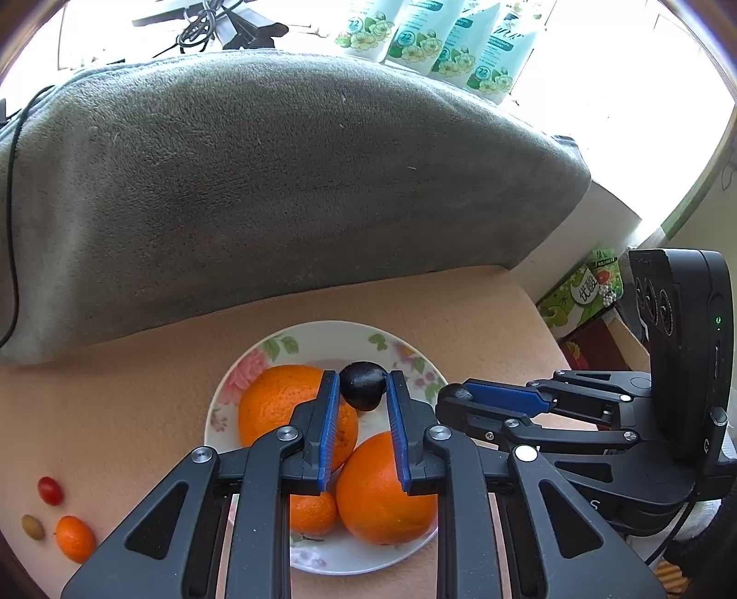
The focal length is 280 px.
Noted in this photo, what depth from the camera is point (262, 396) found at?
0.468 ft

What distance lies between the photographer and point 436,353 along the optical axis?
0.249 m

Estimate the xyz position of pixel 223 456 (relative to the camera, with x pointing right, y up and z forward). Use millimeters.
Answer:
(-43, -46, 70)

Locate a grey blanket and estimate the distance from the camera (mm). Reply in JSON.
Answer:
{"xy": [286, 175], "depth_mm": 130}

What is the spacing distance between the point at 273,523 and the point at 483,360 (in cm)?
25.6

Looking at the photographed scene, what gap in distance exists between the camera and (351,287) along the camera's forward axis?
0.848 feet

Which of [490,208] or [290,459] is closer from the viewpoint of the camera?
[290,459]

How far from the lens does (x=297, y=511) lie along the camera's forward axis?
121 mm

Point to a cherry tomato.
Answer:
(50, 490)

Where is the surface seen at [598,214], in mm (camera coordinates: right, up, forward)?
(414, 158, 354)

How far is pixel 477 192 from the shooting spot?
0.195 meters

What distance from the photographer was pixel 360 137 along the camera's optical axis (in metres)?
0.126

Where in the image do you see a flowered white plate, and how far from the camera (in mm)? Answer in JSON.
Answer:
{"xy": [322, 330], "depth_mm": 207}

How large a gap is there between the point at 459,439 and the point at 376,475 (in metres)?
0.075

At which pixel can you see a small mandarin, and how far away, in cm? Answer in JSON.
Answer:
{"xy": [313, 512], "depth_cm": 12.1}

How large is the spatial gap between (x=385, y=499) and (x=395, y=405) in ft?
0.208

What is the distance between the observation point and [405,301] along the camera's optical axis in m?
0.270

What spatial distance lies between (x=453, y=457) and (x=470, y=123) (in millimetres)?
175

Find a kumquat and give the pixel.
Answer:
(76, 538)

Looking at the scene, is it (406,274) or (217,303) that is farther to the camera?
(406,274)

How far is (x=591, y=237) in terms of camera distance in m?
0.424

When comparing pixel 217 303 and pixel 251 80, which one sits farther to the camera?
pixel 217 303

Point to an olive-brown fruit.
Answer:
(32,527)
